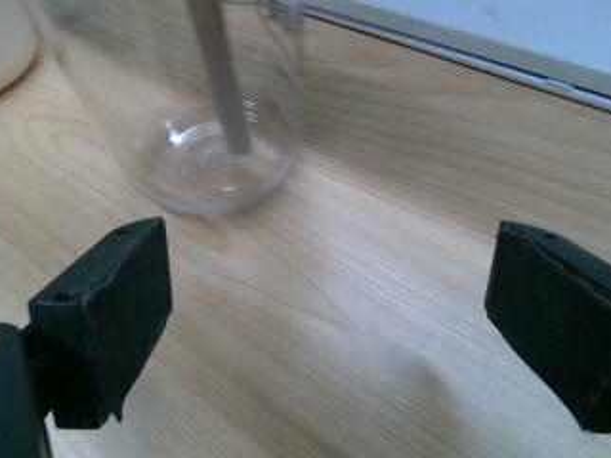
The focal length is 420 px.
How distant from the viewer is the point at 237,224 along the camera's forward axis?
0.153 metres

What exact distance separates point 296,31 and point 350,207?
12.2 centimetres

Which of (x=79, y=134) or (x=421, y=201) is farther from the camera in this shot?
(x=79, y=134)

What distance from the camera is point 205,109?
189 millimetres

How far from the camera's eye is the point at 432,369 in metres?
0.122

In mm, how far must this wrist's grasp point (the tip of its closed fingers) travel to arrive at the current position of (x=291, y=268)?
32

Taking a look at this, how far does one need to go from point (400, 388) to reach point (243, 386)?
0.148 feet

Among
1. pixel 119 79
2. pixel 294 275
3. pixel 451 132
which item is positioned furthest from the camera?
pixel 119 79

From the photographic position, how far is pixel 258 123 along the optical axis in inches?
7.23

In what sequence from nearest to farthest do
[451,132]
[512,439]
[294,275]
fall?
1. [512,439]
2. [294,275]
3. [451,132]

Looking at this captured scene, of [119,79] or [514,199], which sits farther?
[119,79]

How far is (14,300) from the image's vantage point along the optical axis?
0.137 meters

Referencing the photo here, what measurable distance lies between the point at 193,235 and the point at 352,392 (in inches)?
3.02

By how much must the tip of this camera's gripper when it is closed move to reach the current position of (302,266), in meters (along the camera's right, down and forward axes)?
(-0.007, 0.006, 0.030)

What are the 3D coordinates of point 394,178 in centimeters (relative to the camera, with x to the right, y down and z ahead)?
(3.5, -2.0, 16.3)

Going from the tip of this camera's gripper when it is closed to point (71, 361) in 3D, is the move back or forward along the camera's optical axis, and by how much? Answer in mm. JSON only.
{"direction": "back", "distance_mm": 50}

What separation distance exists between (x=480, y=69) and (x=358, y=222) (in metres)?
0.108

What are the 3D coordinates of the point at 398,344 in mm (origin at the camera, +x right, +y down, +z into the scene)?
(28, 35, 127)

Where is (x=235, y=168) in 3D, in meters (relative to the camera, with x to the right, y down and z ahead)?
(-0.028, -0.024, 0.169)

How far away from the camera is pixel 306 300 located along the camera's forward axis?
13.5 centimetres

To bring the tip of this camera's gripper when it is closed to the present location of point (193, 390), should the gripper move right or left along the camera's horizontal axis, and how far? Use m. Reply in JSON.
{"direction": "left", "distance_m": 0.039}

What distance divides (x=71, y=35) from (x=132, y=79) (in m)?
0.045

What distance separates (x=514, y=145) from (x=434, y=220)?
54 millimetres

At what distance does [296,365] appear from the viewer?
0.405 ft

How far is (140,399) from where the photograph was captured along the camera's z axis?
11.8 cm

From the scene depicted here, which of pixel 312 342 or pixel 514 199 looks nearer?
pixel 312 342

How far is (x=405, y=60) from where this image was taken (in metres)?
0.206
